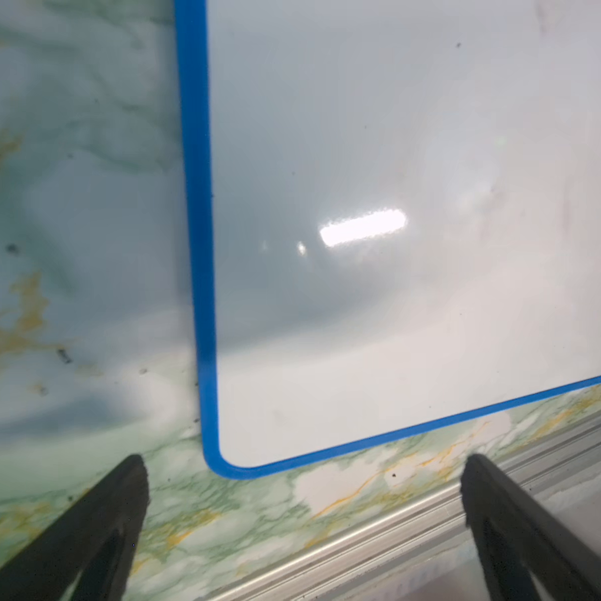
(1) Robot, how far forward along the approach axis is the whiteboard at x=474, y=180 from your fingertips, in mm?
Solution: roughly 48 mm
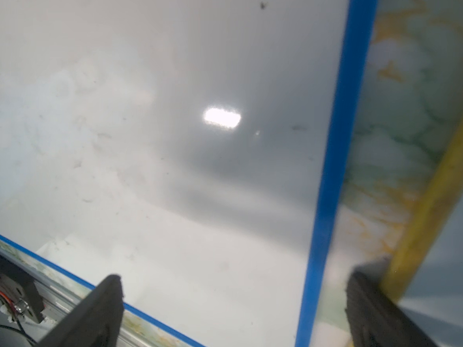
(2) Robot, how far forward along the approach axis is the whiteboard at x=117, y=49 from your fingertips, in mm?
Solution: roughly 34 mm
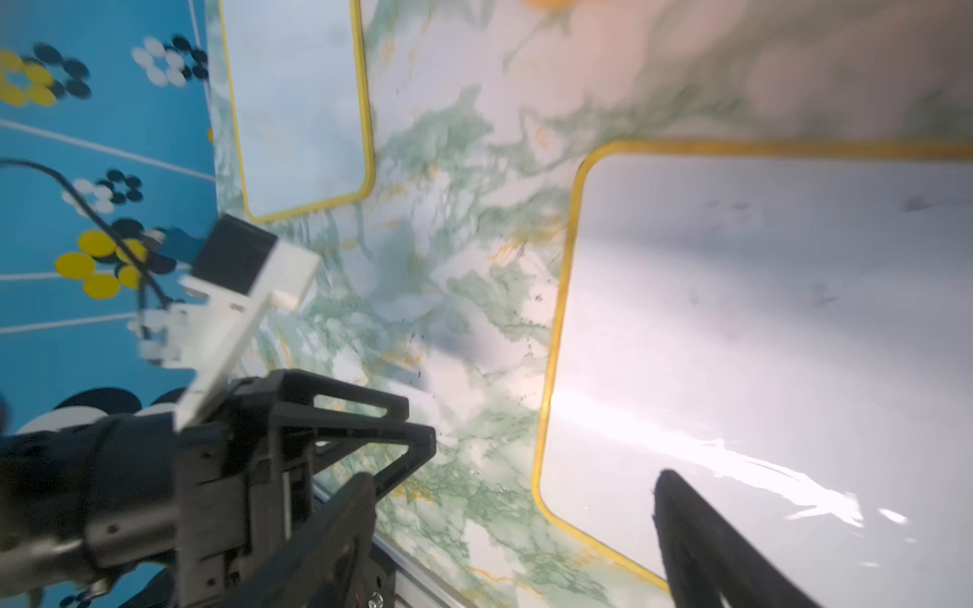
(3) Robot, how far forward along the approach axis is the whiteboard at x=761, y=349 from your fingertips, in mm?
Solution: roughly 64 mm
